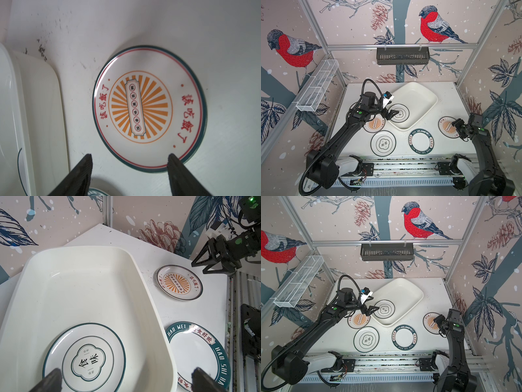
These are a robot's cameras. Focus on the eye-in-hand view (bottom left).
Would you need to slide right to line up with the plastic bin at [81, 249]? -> Nope
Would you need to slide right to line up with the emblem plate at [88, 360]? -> Nope
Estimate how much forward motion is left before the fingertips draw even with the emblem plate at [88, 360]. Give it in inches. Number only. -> 6.4
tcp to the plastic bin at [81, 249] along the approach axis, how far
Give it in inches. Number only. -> 16.6
